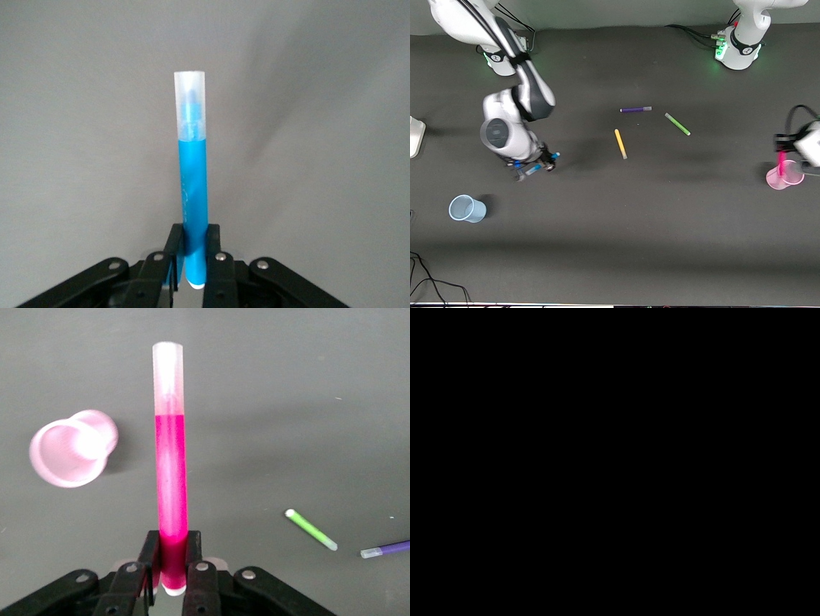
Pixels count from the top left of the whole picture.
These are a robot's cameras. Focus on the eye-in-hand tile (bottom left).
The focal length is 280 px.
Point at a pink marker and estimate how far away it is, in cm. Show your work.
Position in the image: (169, 458)
Edge pixels: (167, 342), (175, 595)
Size in pixels = √((175 − 167)² + (595 − 342)²) = 253 px
Real size ≈ 13.1 cm
Distance = focal length × real size / size in pixels = 280 × 13.1 / 253 = 14.5 cm
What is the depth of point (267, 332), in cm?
42.0
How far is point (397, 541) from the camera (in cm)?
55.6
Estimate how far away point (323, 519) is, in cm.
52.8
